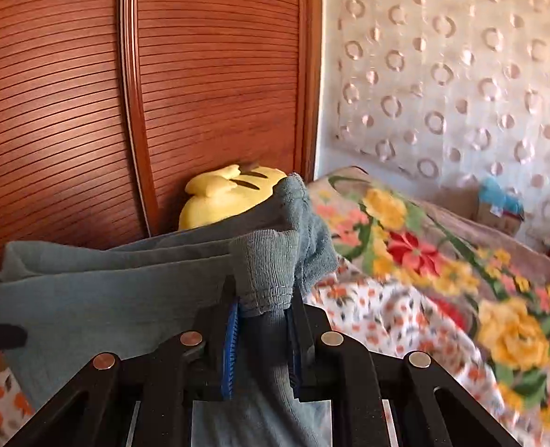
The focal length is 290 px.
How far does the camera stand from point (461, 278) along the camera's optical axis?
2.316 feet

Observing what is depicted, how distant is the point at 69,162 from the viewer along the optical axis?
22.29 inches

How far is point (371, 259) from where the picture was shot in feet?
2.54

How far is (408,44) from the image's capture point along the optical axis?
1.29 metres

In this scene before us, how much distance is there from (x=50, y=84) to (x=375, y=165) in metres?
1.75

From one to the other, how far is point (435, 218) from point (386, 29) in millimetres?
1173

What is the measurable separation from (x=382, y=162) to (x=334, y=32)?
2.975ft

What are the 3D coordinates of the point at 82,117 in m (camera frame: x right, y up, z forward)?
(-0.456, 0.250, 0.545)

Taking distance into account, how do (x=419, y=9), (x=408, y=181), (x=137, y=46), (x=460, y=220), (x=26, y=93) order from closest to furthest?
(x=26, y=93) → (x=137, y=46) → (x=460, y=220) → (x=419, y=9) → (x=408, y=181)

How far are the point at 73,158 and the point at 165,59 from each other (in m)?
0.33

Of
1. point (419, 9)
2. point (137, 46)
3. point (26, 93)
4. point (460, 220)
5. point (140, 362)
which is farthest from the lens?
point (419, 9)

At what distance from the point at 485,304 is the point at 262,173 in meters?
0.74

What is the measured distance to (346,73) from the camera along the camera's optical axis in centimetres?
163.6

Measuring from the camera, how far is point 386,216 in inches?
37.26

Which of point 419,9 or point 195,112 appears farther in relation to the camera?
point 419,9

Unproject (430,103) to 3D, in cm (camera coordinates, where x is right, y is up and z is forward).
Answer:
(89.1, 66.4, 137.5)

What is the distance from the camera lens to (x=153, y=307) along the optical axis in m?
0.16

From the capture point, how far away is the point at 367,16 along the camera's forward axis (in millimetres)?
1361

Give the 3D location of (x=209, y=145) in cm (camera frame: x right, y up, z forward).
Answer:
(-19.0, 22.6, 81.0)

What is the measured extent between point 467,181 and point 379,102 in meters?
0.71

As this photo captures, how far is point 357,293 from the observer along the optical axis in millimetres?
585

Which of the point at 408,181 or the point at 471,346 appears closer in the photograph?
the point at 471,346

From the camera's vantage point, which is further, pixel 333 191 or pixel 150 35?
pixel 333 191
